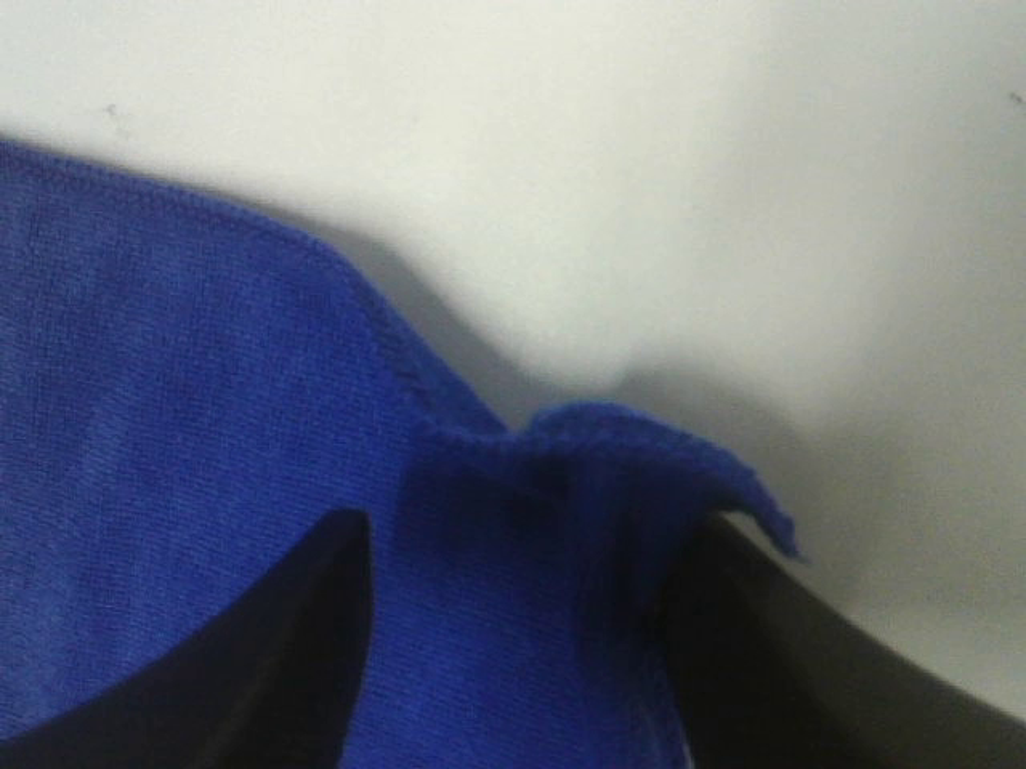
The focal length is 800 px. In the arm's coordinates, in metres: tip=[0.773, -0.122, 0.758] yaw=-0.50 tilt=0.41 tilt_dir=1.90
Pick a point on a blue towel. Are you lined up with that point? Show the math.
Blue towel: at (212, 388)
Going straight down, the gripper lands at: (514, 565)
Gap right in the image ≈ -0.056 m
Gap up in the image ≈ 0.024 m
Image right, in the arm's axes = (cos(yaw), sin(yaw)) = (cos(-0.50), sin(-0.50)) = (0.878, -0.479)
Image up, in the arm's axes = (-sin(yaw), cos(yaw)) = (0.479, 0.878)
Move = gap right × image right + gap up × image up = -0.056 × (0.878, -0.479) + 0.024 × (0.479, 0.878) = (-0.038, 0.048) m
Goal = tip + move = (0.773, -0.122) + (-0.038, 0.048) = (0.735, -0.074) m
Length of the move = √((-0.038)² + 0.048²) = 0.061 m
Lined up (within 0.02 m)? 0.061 ≥ 0.02, so no
